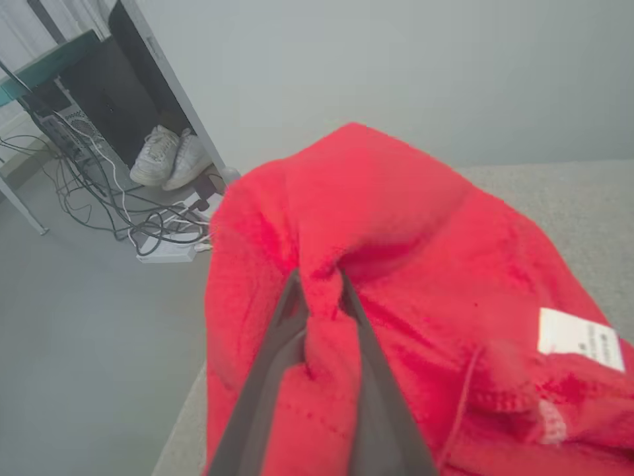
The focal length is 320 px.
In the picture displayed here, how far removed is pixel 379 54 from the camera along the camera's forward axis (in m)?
0.447

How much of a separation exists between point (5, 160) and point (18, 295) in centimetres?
109.6

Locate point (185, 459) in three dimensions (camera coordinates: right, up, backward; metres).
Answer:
(-0.086, -0.145, -0.202)

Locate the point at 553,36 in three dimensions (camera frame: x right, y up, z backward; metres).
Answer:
(0.285, 0.244, -0.378)

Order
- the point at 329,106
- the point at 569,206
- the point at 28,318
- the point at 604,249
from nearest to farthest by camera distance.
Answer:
the point at 604,249 → the point at 569,206 → the point at 329,106 → the point at 28,318

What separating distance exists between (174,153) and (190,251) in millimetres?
393

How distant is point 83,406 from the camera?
2.034 ft

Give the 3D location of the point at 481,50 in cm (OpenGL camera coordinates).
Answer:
(21.0, 24.0, -41.0)

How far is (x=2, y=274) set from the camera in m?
1.094

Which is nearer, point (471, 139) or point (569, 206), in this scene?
point (569, 206)

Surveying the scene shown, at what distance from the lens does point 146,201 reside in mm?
1083

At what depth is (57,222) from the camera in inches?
48.58

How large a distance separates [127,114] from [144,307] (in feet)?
2.383

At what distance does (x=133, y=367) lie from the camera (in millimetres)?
654

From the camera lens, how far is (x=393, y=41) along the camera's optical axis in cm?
43.2

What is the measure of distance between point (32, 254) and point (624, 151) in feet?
5.256

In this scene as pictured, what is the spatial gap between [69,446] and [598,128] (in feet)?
3.331

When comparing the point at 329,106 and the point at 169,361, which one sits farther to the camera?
the point at 169,361

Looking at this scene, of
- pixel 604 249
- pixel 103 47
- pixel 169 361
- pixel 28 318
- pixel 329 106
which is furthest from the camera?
pixel 103 47

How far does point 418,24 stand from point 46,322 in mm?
1071

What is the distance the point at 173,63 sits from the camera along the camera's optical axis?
1.754ft

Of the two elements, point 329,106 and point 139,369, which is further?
point 139,369

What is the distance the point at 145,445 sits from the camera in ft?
1.741
